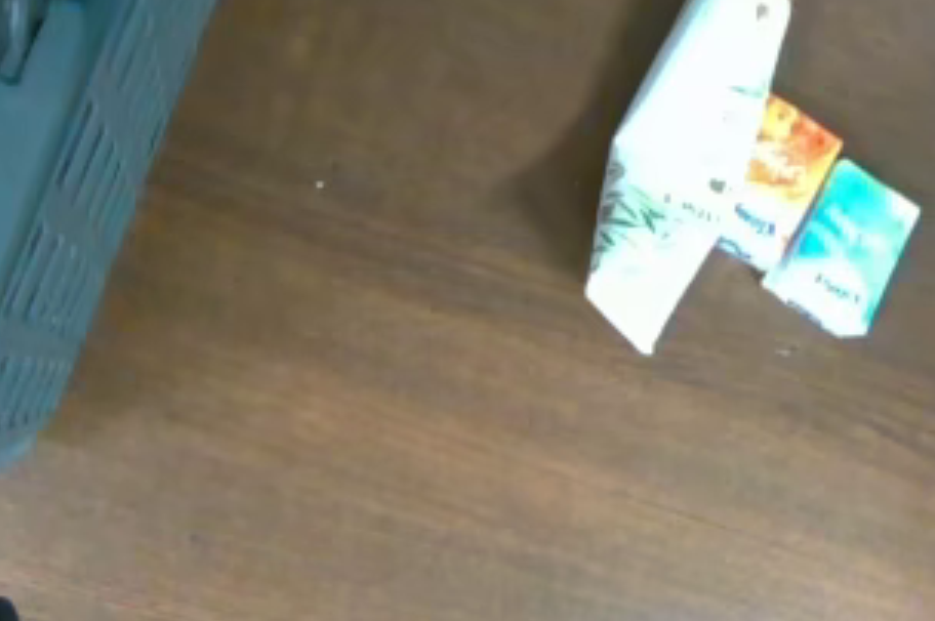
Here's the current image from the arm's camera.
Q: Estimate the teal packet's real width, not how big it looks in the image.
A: 4.8 cm.
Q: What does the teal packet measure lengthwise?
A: 7.7 cm.
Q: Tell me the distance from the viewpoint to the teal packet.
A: 48.8 cm.
